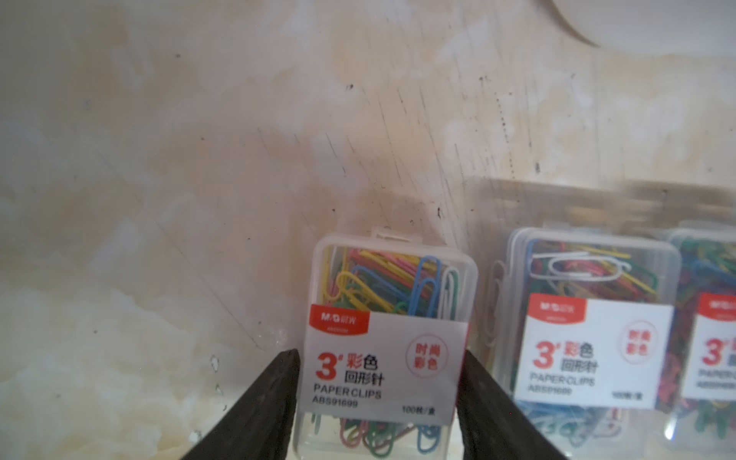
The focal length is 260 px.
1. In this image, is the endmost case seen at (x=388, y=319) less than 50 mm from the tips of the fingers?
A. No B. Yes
B
